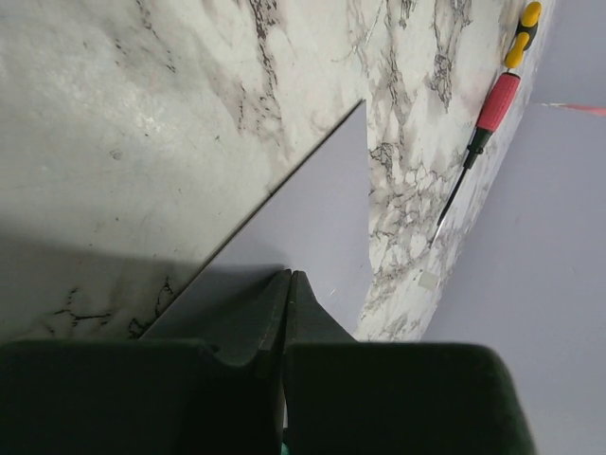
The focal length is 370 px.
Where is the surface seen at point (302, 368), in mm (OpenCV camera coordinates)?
(0, 12, 32)

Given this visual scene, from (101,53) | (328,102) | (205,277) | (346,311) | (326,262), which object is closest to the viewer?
(101,53)

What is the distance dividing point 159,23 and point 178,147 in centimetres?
2.6

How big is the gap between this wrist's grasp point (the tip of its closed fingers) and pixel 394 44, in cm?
10.9

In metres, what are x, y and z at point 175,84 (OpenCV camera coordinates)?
(-0.028, -0.032, 0.080)

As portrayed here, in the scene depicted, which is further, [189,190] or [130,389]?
[189,190]

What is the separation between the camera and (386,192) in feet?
0.73

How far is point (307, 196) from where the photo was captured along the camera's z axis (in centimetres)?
14.3

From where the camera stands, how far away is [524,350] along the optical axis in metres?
0.71

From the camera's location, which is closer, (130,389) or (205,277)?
(130,389)

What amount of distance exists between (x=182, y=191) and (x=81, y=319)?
0.04 m

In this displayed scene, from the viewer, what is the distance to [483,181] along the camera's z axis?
628 mm

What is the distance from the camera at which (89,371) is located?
32 millimetres

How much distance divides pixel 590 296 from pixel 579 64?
422mm

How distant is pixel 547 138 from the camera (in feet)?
2.56

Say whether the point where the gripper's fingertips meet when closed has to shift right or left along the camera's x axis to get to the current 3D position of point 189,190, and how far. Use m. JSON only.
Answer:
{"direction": "left", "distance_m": 0.023}

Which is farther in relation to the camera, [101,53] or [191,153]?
[191,153]

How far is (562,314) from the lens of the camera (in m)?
0.70

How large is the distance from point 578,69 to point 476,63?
549mm

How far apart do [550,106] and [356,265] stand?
31.81 inches

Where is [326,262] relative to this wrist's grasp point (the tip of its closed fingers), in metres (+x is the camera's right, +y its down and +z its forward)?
(0.017, -0.004, 0.034)

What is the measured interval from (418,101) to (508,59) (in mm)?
236

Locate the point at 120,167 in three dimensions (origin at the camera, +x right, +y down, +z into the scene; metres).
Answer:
(-0.038, -0.013, 0.076)

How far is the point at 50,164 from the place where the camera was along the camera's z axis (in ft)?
0.21

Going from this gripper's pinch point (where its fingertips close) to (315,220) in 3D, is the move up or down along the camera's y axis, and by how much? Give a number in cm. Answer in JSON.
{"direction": "up", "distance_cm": 2.4}

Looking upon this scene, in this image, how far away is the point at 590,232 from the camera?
71.1 centimetres

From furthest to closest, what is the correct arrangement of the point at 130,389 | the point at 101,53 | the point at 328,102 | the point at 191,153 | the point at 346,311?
the point at 346,311
the point at 328,102
the point at 191,153
the point at 101,53
the point at 130,389
